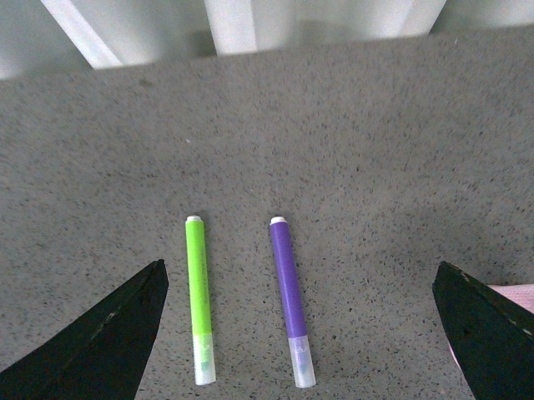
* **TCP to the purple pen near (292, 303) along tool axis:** 0.104 m
